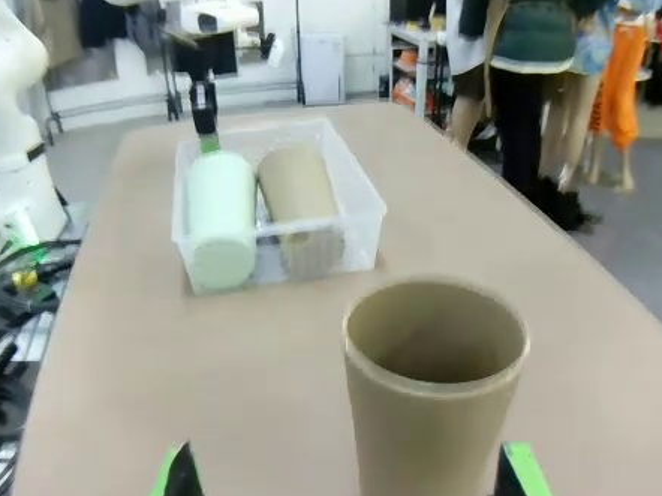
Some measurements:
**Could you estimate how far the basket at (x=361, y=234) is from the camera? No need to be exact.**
It's 54 centimetres away.

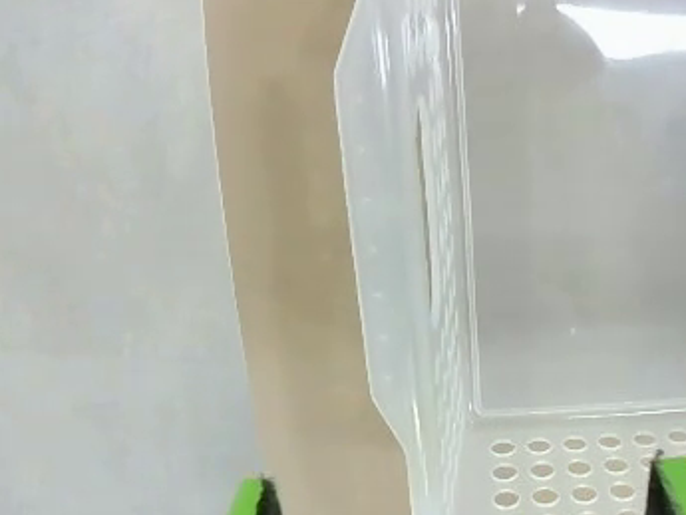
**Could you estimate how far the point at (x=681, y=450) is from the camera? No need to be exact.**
It's 21 centimetres away.

